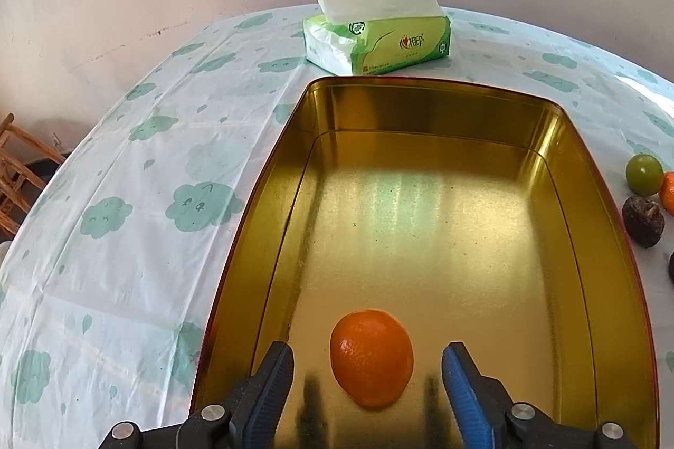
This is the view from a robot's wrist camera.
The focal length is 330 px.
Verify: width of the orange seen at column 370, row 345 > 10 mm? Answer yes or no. yes
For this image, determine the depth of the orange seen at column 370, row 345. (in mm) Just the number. 122
